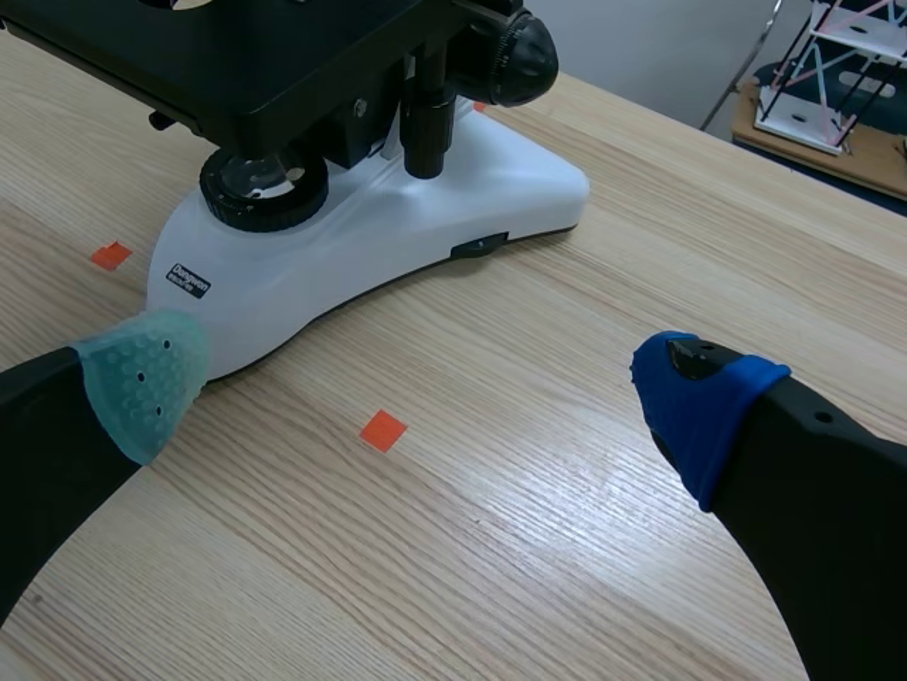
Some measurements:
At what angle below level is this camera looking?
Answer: 57°.
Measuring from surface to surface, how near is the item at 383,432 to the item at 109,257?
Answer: 19.5 centimetres.
